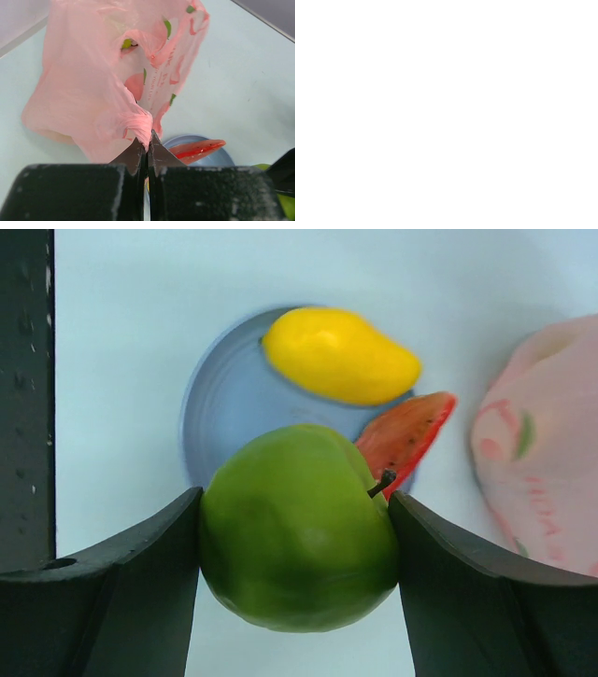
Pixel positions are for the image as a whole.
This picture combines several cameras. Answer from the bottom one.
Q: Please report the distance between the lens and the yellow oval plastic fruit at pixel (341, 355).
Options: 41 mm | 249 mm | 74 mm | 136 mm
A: 249 mm
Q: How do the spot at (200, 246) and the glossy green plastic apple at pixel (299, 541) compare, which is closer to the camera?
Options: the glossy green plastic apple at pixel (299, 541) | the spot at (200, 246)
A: the glossy green plastic apple at pixel (299, 541)
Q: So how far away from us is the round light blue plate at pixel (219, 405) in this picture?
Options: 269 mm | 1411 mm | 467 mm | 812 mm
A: 269 mm
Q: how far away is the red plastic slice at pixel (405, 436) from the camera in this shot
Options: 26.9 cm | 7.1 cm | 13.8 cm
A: 26.9 cm
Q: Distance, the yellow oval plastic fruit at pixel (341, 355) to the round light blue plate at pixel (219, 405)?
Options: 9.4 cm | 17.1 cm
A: 9.4 cm
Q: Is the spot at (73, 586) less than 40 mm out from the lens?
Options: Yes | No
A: No
